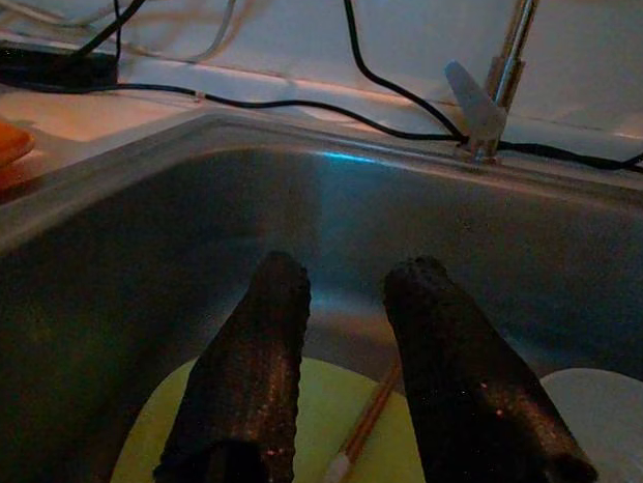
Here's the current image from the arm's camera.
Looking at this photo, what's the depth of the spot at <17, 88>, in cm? 40.1
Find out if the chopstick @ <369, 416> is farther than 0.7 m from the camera no
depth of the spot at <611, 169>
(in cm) 39.9
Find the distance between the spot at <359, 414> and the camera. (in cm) 31.0
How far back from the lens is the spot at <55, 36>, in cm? 46.2
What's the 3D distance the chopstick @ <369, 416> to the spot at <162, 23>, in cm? 44.4
